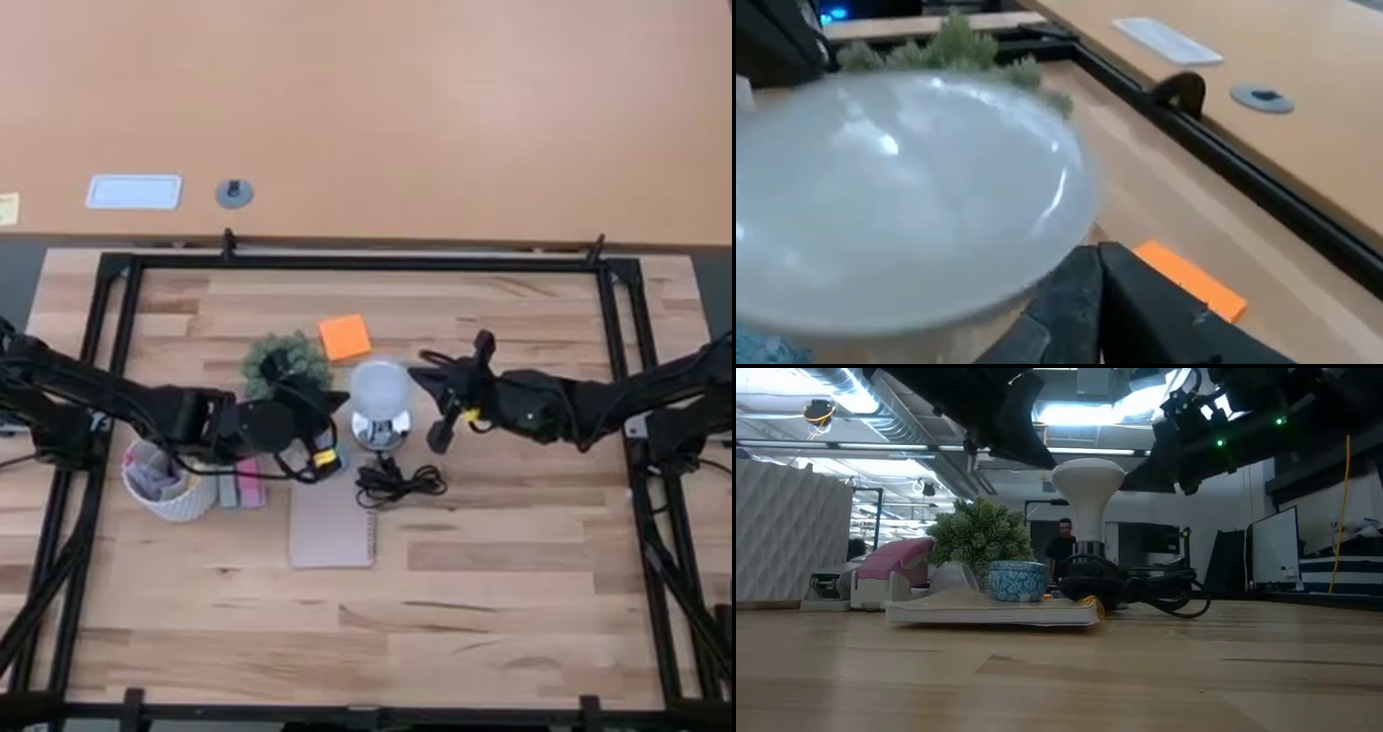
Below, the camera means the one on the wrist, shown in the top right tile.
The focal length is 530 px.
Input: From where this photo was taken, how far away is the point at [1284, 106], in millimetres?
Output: 608
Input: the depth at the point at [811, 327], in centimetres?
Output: 9
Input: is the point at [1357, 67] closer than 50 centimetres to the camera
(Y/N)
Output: N
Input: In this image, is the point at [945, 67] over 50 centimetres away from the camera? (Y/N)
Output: N
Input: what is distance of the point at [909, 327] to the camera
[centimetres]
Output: 9
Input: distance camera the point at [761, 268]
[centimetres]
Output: 10
